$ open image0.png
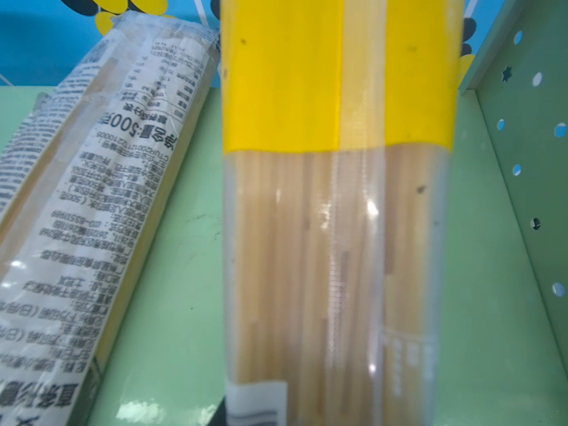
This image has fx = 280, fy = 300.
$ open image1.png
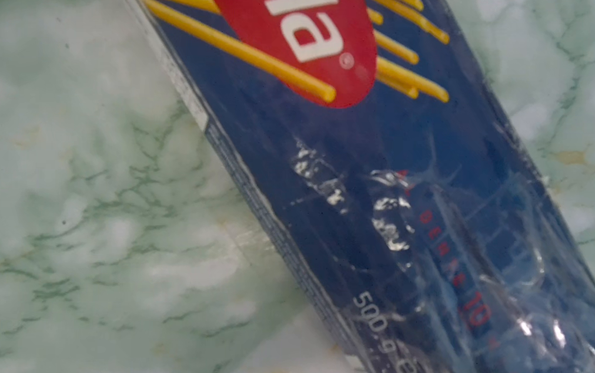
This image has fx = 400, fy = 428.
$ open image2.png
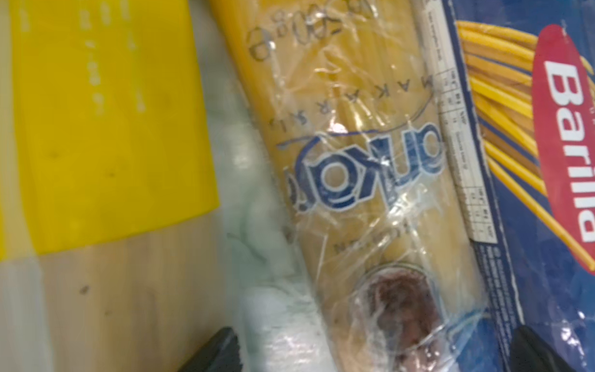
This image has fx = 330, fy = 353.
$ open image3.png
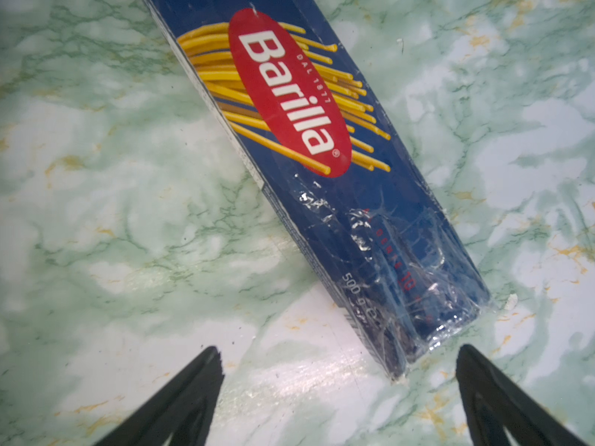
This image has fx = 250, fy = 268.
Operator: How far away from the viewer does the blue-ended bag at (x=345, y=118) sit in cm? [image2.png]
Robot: 9.6 centimeters
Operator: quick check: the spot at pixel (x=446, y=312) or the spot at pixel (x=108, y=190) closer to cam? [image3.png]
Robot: the spot at pixel (x=446, y=312)
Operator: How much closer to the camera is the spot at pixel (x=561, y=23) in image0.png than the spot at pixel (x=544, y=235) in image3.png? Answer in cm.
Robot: 2.9 centimeters
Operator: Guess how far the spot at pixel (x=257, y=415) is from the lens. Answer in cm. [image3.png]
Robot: 15.5 centimeters
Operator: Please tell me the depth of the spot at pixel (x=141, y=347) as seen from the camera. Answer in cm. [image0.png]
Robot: 13.0 centimeters
